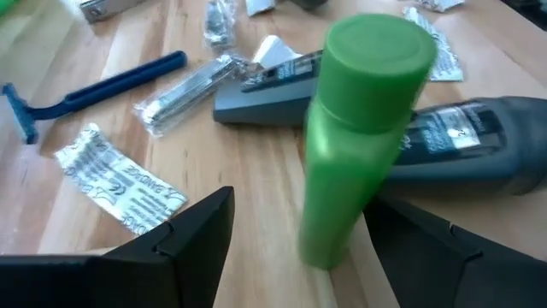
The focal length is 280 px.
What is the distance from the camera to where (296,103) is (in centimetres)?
14.9

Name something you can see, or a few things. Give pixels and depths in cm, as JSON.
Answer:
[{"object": "round cap", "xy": [373, 77], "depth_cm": 5.2}, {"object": "dark grey oblong bottle", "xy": [479, 145], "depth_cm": 11.9}]

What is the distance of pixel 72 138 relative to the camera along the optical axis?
17.6 centimetres

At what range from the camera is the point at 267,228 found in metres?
0.138

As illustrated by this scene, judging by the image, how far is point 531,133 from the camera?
4.61 inches

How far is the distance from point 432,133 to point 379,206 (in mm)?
56

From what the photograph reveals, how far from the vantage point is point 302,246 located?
11.9cm

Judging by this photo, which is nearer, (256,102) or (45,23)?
(256,102)

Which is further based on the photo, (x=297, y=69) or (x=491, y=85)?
(x=491, y=85)

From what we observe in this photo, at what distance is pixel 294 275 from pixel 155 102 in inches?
5.58

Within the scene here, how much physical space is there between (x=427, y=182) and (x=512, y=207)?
0.190ft

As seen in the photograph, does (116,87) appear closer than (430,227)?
No

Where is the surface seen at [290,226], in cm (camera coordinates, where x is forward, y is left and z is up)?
(13.9, -0.7, -3.5)

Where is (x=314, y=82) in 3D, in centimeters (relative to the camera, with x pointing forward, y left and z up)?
(14.6, -2.1, 3.9)

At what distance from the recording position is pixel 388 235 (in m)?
0.088

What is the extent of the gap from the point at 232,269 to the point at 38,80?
21.8 centimetres

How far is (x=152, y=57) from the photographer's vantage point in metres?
0.231

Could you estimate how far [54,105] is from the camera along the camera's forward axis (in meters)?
0.186
